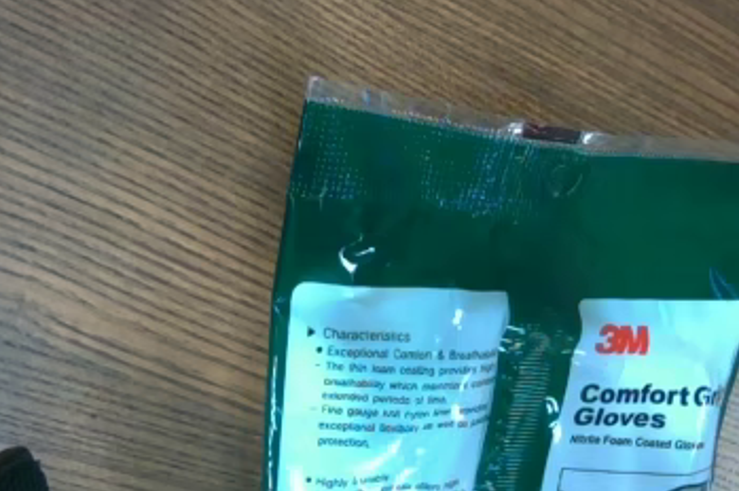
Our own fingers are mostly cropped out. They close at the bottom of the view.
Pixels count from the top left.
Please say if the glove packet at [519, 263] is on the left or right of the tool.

Right, that's it.

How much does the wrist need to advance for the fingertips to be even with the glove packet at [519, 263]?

Something like 76 mm.

